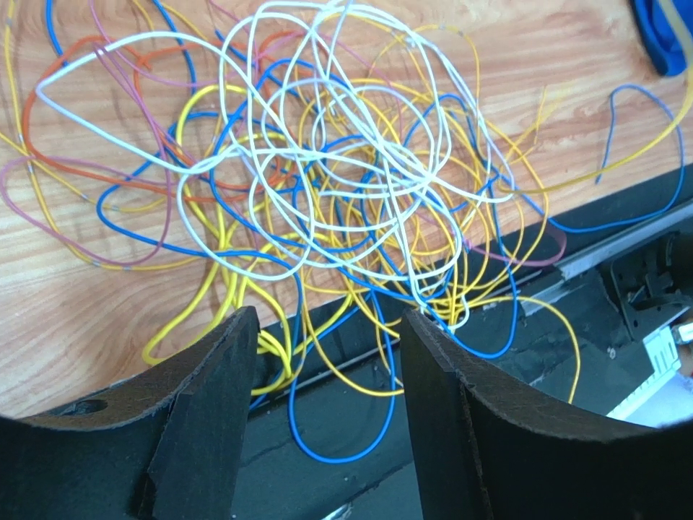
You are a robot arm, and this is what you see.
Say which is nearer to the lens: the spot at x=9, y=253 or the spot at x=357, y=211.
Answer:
spot at x=9, y=253
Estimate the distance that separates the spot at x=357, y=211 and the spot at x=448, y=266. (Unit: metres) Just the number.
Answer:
0.070
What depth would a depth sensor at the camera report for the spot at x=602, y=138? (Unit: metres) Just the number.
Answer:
0.426
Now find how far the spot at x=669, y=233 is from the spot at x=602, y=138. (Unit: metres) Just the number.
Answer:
0.103
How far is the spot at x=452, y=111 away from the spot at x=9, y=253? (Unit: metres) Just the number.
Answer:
0.278
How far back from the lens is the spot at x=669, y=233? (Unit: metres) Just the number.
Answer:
0.421
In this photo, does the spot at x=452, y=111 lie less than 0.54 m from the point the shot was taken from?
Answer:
yes
